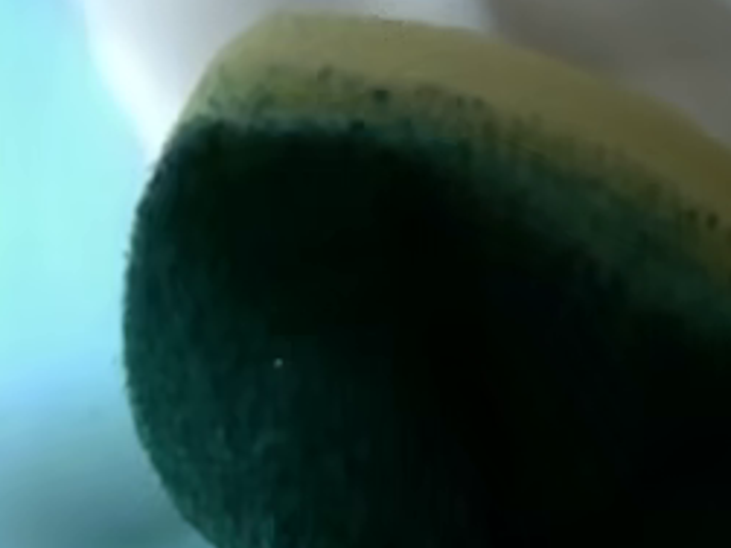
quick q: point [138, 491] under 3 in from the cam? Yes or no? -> No.
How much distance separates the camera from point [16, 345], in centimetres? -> 9.8 cm.
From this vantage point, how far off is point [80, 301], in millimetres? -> 100 mm.
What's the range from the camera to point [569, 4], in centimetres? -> 11.9 cm.
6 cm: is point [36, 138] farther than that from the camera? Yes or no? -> Yes.
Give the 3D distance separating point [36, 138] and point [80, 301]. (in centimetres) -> 1.7 cm.
